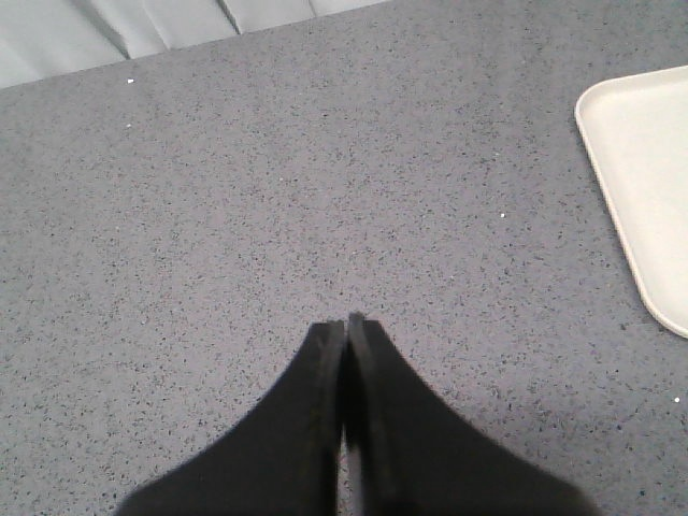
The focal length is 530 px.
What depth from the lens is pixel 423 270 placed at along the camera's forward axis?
0.379 m

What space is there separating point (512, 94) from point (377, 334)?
395 mm

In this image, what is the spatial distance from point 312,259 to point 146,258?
14.8 cm

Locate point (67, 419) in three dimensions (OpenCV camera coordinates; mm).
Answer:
(-199, 133, 380)

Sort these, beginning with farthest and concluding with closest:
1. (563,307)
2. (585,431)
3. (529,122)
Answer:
(529,122) > (563,307) > (585,431)

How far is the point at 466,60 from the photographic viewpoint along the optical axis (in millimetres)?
492

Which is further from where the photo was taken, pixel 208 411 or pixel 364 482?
pixel 208 411

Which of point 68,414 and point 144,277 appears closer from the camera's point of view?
point 68,414

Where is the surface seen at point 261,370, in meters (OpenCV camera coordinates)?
(-0.058, 0.094, 0.365)

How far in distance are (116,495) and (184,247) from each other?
18.8cm

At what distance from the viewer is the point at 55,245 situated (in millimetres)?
483

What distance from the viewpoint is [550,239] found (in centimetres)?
36.8

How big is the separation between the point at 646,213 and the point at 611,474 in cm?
17.3

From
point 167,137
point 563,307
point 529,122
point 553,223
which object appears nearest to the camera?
point 563,307

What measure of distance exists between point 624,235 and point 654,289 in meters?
0.037

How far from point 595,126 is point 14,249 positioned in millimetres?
516

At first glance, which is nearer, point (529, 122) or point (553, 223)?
point (553, 223)

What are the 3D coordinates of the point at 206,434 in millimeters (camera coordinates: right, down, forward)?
(-91, 132, 348)

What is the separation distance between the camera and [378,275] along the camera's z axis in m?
0.385

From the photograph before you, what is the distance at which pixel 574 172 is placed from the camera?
39.4 centimetres

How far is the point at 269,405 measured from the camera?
83 mm

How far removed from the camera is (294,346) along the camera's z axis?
0.372 m

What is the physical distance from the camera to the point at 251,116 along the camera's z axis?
52.0 centimetres
